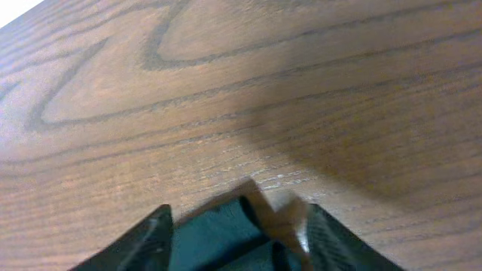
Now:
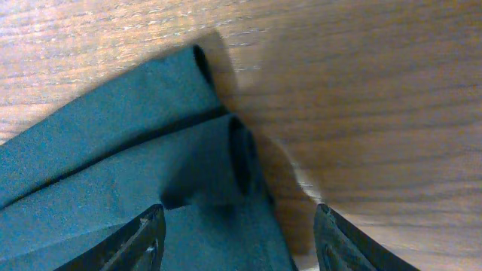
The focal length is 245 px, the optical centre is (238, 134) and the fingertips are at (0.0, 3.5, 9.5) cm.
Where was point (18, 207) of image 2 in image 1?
out of view
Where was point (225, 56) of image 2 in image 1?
[262, 197]
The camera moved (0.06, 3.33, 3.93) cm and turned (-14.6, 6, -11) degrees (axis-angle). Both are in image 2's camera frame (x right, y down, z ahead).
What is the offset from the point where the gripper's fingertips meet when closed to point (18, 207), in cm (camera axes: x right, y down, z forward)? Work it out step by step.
Same point in image 1: out of view, so can't triangulate
Depth by eye ≈ 14.4 cm
Right of the camera ≈ -13.1 cm
Down from the camera ≈ 4.3 cm
Offset = (right, down, depth) - fingertips = (-13.1, 4.3, 14.4) - (0.0, 3.5, 9.5) = (-13.1, 0.8, 4.9) cm
Would the fingertips close on that exact spot? no
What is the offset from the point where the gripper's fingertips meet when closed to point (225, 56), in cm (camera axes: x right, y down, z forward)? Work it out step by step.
Same point in image 1: (262, 197)
Lens distortion: small
With the camera's turn undone = (262, 197) rotated by (14.6, -6, 11) degrees = (230, 134)
Disparity in y = 134 - 56 = 78 px
Pixels from centre = 134 - 134 = 0 px
Depth = (focal length × move down - pixels from centre × move ahead) / disparity = (245 × 3.33 - 0 × 3.93) / 78 = (815.85 - 0) / 78 = 815.85 / 78 = 10.5 cm
Right of the camera = (x - centre x) × depth / focal length = (225 - 238) × 10.5 / 245 = -0.6 cm
Down from the camera = (y - centre y) × depth / focal length = (56 - 134) × 10.5 / 245 = -3.3 cm
Offset = (right, down, depth) - fingertips = (-0.6, -3.3, 10.5) - (0.0, 3.5, 9.5) = (-0.6, -6.8, 1.0) cm
Would the fingertips close on that exact spot? no
